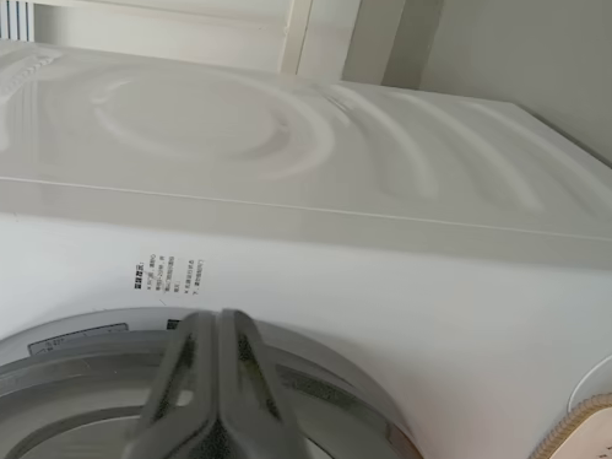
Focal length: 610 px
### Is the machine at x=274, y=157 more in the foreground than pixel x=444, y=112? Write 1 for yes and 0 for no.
1

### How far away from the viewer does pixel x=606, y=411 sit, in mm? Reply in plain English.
Relative to the camera, pixel x=606, y=411 sits at a depth of 499 mm.

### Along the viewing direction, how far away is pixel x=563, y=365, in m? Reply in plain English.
The distance from the camera to pixel x=563, y=365 is 0.519 m.

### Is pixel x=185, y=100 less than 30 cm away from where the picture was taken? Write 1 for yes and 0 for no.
0

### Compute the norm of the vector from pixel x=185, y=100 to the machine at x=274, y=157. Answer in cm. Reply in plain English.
From pixel x=185, y=100 to the machine at x=274, y=157 it is 14.4 cm.

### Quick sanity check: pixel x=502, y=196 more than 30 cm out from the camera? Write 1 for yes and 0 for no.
1

